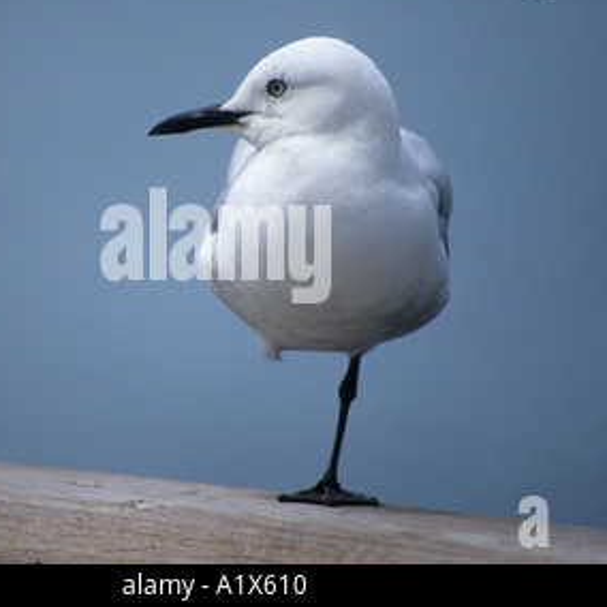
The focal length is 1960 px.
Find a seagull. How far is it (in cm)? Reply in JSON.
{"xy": [364, 191], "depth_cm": 84.3}
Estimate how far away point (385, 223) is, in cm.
84.4
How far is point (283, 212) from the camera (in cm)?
84.6
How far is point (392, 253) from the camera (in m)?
0.848
